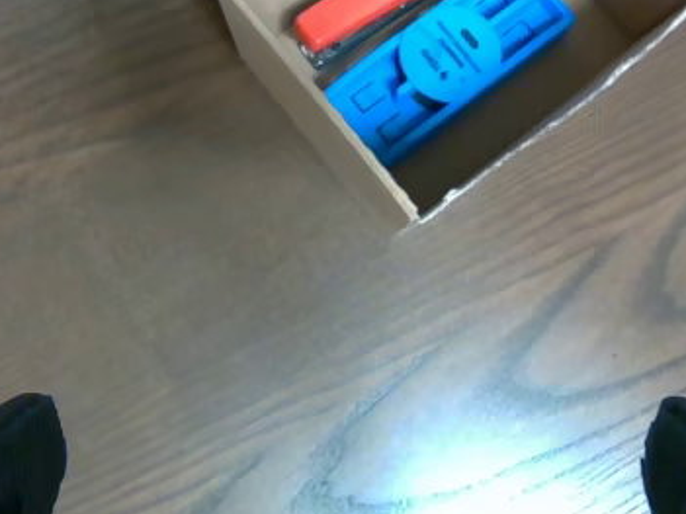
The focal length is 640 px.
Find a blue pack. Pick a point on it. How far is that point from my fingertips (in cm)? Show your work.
Where the fingertips would meet: at (342, 431), depth ≈ 9.5 cm
Blue pack: at (497, 20), depth ≈ 34.2 cm
Ahead = object depth − fingertip depth = 34.2 − 9.5 = 24.7 cm
Right of the fingertips ≈ 8.1 cm
Down from the fingertips ≈ -13.4 cm
Distance = √(ahead² + right² + down²) = √(24.7² + 8.1² + (-13.4)²) = 29.2 cm
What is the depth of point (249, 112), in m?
0.355
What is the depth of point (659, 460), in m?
0.092
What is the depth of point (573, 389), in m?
0.338
